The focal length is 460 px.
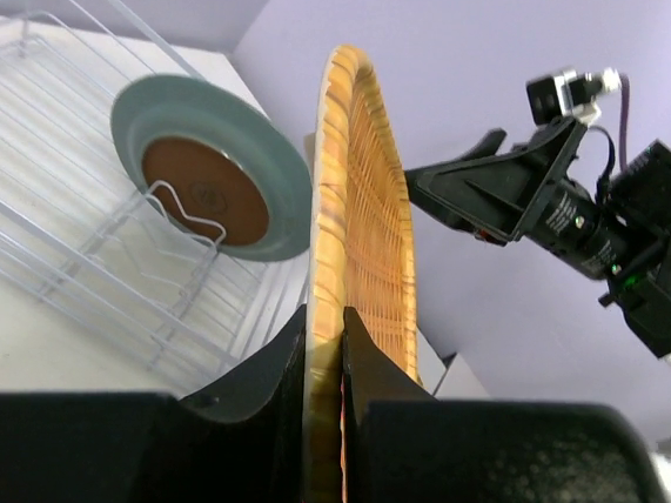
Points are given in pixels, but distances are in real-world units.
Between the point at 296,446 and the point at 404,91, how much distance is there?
2.391 feet

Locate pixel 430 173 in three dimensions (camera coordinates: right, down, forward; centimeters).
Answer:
(6.7, -5.5, 32.4)

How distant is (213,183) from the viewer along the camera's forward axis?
41.9 cm

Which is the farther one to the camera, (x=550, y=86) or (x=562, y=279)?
(x=562, y=279)

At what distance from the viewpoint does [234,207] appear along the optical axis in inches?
16.99

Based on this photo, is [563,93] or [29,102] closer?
[563,93]

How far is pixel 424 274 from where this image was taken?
2.677ft

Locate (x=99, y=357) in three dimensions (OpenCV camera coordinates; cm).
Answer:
(-20.3, 9.1, 39.6)

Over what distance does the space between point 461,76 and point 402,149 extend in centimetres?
14.5

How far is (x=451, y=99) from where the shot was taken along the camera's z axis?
2.366ft

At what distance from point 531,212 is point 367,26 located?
547mm

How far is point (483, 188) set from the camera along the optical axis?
328 millimetres

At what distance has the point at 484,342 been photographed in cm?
79.6

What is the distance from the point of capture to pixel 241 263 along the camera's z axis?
57.8cm

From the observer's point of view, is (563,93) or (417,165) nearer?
(563,93)

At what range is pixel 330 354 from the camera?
11.2 cm

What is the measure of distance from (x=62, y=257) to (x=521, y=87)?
63.0cm
